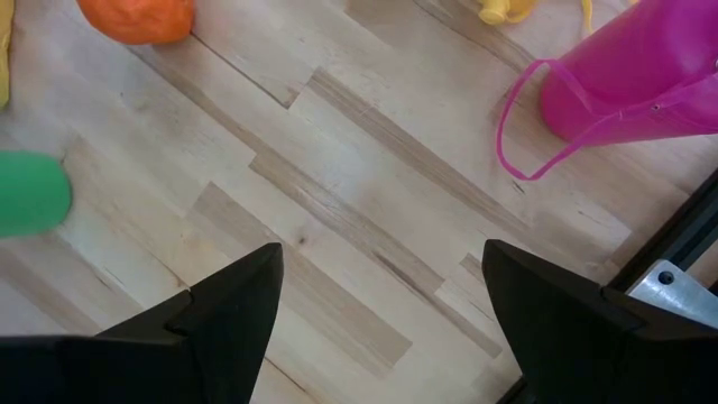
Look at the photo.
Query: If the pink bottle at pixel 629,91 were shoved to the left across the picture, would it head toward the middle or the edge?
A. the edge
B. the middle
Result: B. the middle
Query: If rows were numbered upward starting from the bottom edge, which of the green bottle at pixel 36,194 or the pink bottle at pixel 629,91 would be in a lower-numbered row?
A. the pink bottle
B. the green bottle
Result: B. the green bottle
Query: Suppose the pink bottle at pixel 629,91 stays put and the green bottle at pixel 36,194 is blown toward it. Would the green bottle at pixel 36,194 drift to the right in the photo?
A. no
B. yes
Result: B. yes
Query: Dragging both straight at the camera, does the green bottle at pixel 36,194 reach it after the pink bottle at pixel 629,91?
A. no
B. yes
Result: B. yes
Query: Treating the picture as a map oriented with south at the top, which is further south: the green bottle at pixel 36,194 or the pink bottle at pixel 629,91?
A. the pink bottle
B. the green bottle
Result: A. the pink bottle
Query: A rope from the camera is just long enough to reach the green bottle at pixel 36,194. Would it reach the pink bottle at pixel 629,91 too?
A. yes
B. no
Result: A. yes
